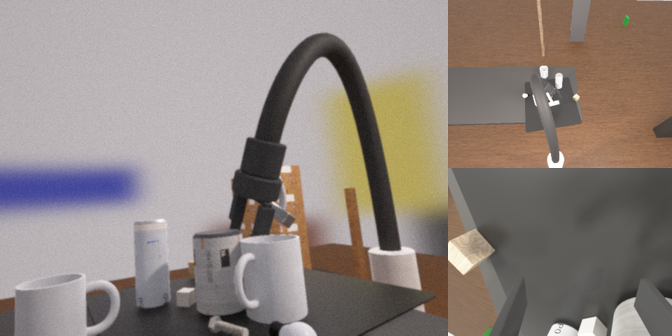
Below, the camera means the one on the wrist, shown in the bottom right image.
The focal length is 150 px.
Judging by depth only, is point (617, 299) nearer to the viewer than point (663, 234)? No.
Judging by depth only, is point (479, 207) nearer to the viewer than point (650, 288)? No.
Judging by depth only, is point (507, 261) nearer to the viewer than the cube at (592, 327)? No.
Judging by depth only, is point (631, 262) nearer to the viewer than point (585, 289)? Yes.
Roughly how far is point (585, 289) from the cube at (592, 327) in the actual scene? 4.4 centimetres.
